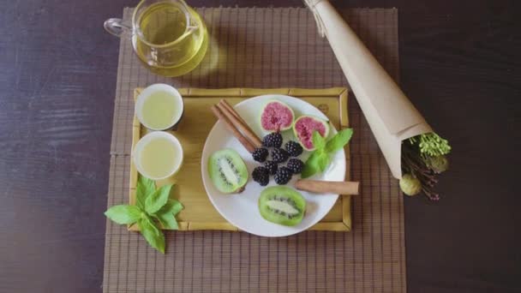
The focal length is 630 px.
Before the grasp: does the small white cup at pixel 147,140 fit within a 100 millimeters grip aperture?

Yes.

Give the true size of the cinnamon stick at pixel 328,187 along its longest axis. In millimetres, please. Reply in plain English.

The maximum extent of the cinnamon stick at pixel 328,187 is roughly 78 millimeters.

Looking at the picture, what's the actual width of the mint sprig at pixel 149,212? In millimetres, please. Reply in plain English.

The real-world width of the mint sprig at pixel 149,212 is close to 86 millimeters.

